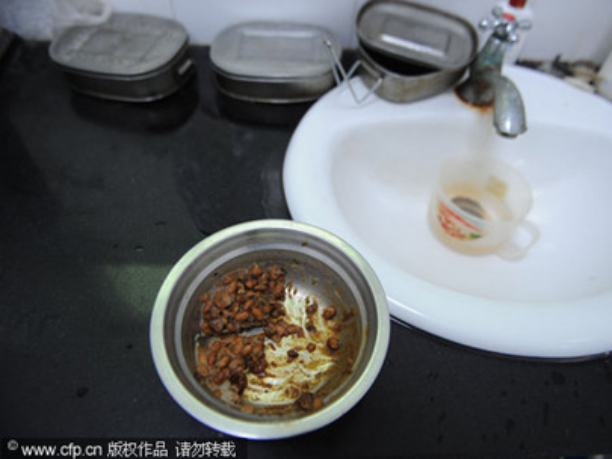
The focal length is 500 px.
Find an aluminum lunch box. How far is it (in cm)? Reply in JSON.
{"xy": [124, 58], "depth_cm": 61.3}
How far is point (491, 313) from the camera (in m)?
0.482
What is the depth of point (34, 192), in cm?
55.7
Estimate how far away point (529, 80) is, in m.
0.680
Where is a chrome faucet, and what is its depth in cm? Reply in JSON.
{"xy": [493, 79], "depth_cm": 58.7}
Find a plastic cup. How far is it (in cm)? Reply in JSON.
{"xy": [482, 209], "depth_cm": 70.6}
